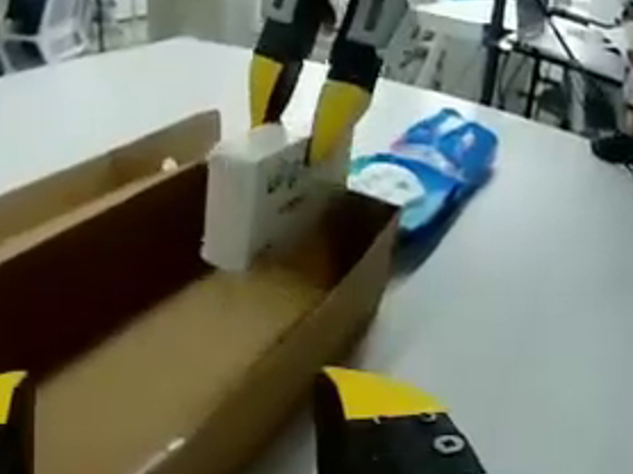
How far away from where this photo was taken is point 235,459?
0.222 metres

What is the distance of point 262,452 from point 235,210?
139mm

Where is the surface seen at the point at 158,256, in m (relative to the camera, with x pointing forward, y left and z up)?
(0.339, 0.115, -0.015)

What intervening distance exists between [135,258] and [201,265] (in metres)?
0.072

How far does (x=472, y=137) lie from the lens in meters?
0.539

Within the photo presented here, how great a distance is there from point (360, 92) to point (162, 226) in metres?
0.178

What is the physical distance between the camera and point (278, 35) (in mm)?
247

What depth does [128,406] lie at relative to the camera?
0.260m

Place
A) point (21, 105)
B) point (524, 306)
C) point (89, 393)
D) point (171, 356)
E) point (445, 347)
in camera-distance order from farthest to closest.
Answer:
point (21, 105), point (524, 306), point (445, 347), point (171, 356), point (89, 393)

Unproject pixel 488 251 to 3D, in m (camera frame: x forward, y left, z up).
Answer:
(0.446, -0.168, -0.018)

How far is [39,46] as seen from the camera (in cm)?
219.9

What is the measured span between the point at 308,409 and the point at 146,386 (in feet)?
0.328

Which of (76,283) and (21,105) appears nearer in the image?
(76,283)

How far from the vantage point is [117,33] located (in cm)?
395.7

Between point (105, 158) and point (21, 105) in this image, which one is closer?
point (105, 158)

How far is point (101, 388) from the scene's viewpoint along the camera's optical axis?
0.876 ft

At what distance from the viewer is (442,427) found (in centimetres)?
9.3

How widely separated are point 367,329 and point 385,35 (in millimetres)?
205

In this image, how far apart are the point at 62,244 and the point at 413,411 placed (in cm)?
23.8

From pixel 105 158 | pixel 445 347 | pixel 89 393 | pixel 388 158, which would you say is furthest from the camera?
pixel 388 158

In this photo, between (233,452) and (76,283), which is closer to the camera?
(233,452)

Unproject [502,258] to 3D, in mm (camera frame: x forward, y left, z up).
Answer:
(438, -180, -25)

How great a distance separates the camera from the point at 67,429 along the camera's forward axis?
236mm
